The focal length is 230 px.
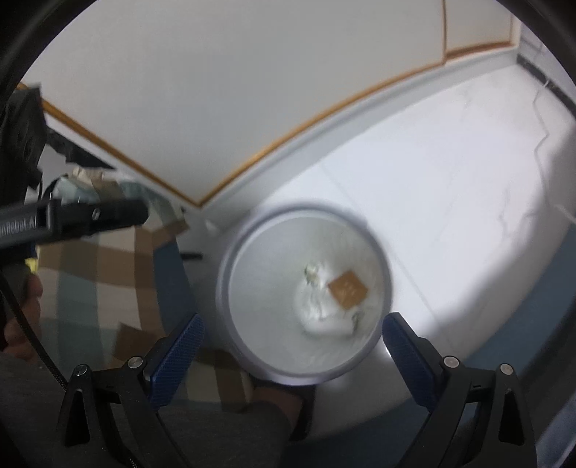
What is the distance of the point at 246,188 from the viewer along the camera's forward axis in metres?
0.49

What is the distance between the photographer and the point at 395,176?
442 millimetres

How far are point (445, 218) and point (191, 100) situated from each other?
0.50m

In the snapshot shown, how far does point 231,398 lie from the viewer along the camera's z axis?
27.4 centimetres

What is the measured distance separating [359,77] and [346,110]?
83mm

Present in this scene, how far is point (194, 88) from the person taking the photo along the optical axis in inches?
10.50

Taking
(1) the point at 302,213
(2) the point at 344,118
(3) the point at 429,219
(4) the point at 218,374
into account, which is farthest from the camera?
(2) the point at 344,118

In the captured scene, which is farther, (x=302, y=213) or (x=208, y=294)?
(x=208, y=294)

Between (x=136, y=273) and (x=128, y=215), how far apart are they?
0.13m

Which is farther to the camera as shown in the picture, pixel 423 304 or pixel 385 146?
pixel 385 146

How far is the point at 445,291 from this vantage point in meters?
0.33

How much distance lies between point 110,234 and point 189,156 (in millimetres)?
192

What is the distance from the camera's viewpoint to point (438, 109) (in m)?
0.45

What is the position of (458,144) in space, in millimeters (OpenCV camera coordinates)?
(410, -227, 401)

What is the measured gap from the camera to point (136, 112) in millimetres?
241

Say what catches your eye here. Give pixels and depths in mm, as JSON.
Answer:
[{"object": "round white trash bin", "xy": [230, 259], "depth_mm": 266}, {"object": "brown square packet", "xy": [348, 289], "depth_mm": 380}]

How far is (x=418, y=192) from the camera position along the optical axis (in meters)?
0.41

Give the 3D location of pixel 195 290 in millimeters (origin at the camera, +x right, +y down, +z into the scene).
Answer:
(-247, 145, 547)
